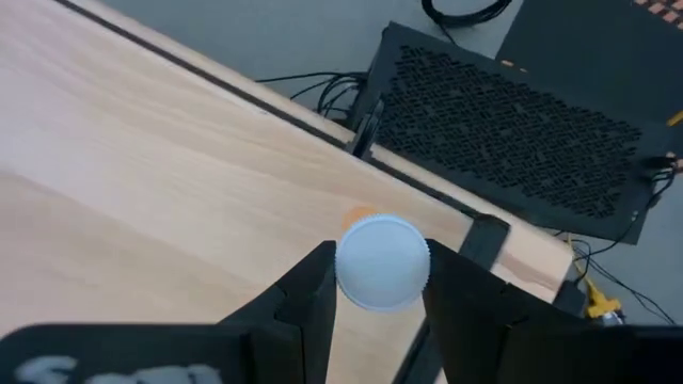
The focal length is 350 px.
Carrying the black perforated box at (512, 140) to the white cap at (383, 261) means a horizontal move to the left in the frame.
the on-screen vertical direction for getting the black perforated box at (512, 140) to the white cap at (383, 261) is down
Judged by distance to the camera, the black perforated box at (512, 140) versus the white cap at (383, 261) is farther.
